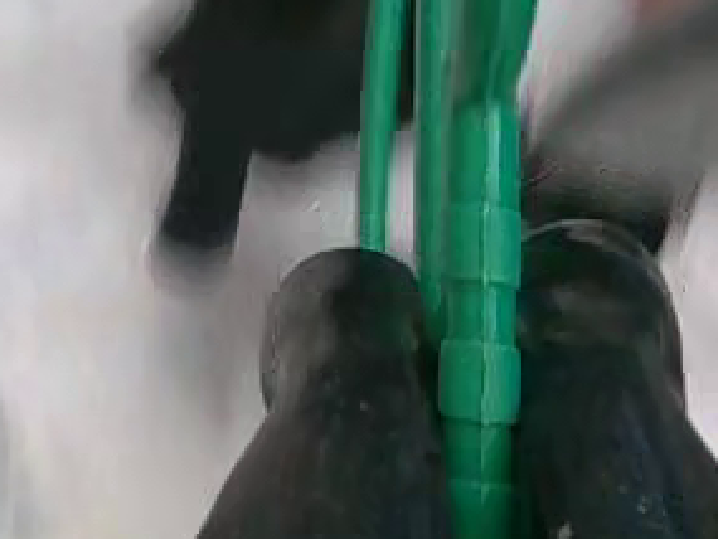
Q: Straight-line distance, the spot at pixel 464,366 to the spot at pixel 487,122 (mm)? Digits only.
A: 20
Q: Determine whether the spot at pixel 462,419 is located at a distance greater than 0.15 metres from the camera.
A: no
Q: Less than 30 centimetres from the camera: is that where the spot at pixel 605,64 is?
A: no
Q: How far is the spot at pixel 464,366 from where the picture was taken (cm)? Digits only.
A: 7.2
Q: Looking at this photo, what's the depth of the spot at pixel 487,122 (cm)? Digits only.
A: 8.0
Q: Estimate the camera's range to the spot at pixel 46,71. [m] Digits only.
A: 0.833
